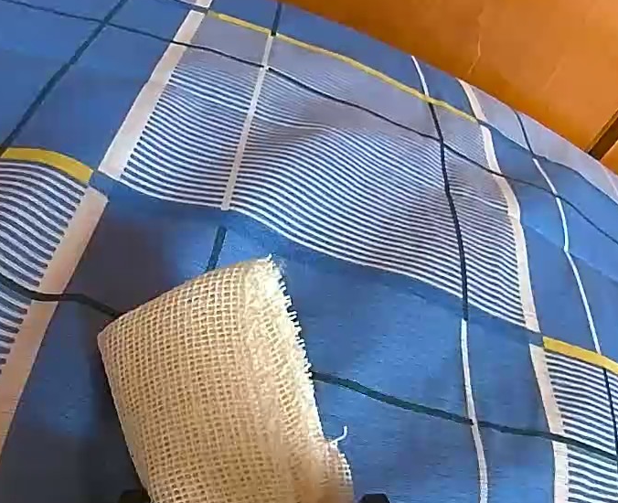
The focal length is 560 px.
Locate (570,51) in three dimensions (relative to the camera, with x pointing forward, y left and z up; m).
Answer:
(0.381, -0.200, 0.160)

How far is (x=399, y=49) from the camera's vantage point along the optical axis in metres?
0.364

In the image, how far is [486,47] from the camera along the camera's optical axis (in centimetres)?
38.8

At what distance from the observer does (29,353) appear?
12.6cm

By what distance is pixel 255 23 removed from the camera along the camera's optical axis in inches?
11.82

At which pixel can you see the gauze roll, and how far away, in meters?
(229, 415), 0.112 meters

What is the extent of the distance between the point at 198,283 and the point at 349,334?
0.066m

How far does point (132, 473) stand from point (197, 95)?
0.527 ft

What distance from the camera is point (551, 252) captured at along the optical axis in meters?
0.270

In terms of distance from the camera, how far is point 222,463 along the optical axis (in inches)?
4.24

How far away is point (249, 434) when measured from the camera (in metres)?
0.111

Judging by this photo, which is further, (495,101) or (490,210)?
(495,101)

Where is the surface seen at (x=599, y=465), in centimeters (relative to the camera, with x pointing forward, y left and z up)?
(18.9, -11.7, -7.8)

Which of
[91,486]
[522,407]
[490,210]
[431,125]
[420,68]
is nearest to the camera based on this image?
[91,486]

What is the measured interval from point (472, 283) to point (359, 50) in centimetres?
17.8

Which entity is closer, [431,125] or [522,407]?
[522,407]

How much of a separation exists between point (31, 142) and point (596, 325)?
0.256 metres

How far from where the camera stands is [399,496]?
5.68 inches
